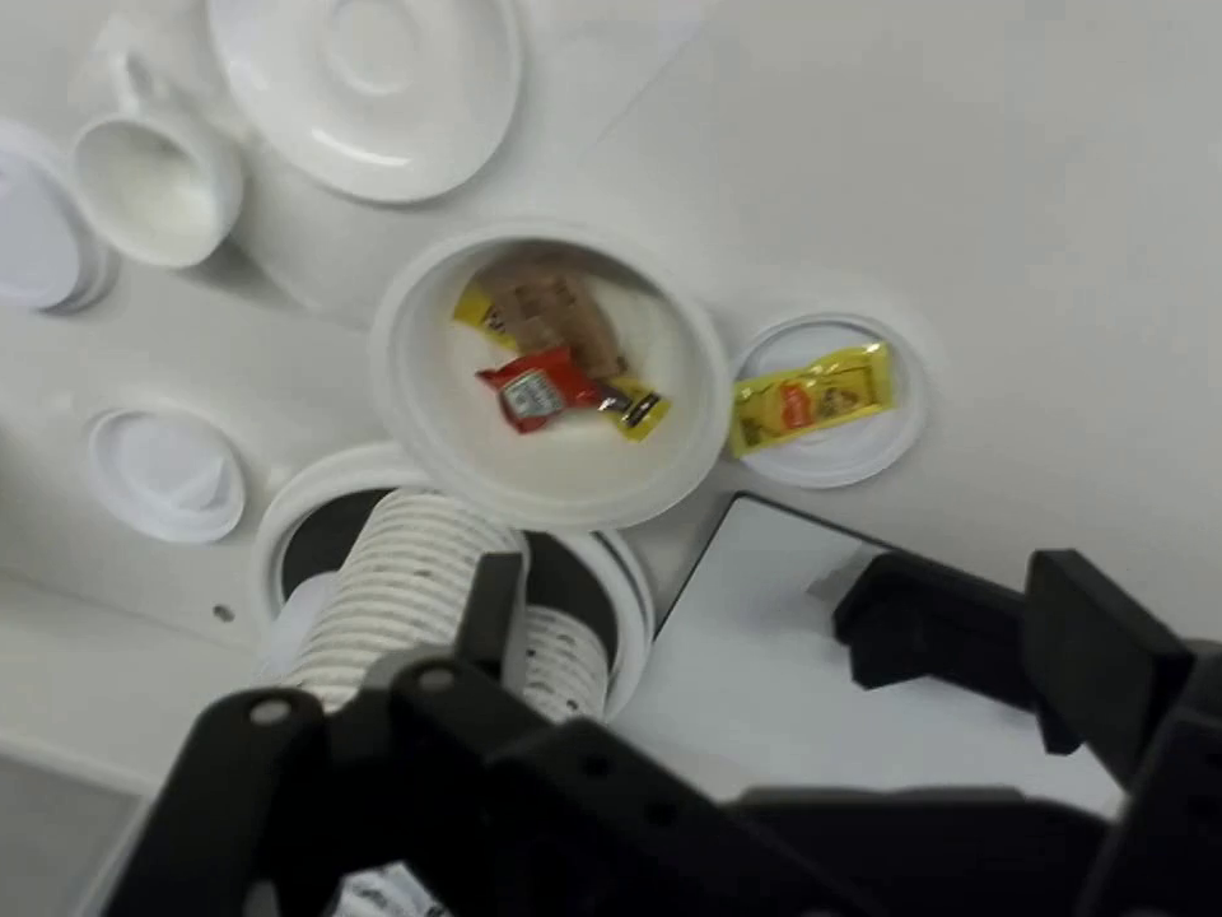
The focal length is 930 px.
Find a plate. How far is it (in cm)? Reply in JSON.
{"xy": [379, 115], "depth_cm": 38.0}
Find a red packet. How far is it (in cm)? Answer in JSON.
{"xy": [531, 391], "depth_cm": 42.9}
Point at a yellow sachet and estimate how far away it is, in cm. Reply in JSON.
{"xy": [817, 398], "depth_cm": 42.9}
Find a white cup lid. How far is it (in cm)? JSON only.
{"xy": [12, 236], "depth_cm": 42.9}
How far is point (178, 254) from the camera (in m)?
0.387
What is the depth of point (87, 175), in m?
0.371
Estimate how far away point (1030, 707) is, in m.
0.495
